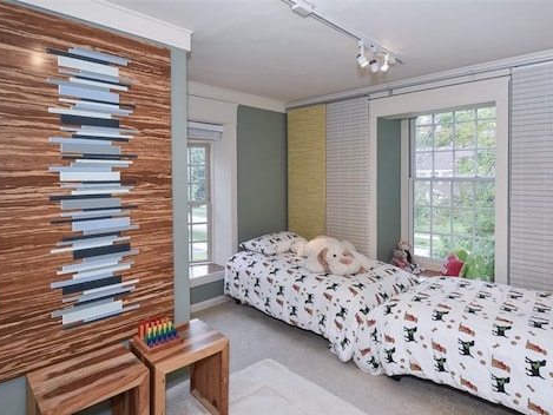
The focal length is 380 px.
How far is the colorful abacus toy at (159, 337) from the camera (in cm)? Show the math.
Opposite edges: (130, 343), (176, 327)
True size ≈ 27.2 cm
Size in the image = √((176 - 130)² + (343 - 327)²) = 49 px
Distance = focal length × true size / size in the image = 380 × 27.2 / 49 = 210.9 cm
